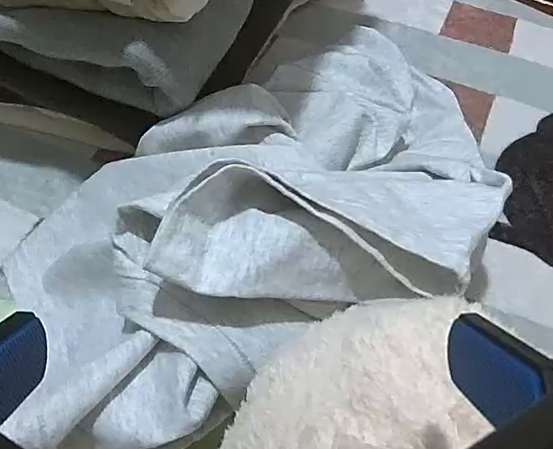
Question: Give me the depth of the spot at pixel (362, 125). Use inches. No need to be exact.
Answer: It's roughly 16 inches from the lens.

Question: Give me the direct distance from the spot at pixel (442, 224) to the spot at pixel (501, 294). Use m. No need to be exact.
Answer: About 0.12 metres, straight-line.

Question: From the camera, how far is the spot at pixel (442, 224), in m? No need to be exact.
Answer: It's about 0.30 metres away.

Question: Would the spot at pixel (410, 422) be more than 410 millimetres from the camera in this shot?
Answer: no

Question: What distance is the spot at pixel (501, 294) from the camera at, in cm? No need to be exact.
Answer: Approximately 39 centimetres.

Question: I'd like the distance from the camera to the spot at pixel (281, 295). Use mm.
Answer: 280 millimetres from the camera.

